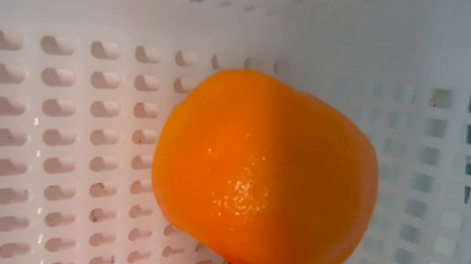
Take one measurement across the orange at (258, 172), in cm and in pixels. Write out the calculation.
True span ≈ 7.5 cm
Edges: (164, 126), (366, 226)
Span in the image = √((366 − 164)² + (226 − 126)²) = 225 px
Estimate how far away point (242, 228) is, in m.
0.127
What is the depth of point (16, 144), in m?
0.153
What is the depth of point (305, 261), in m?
0.130
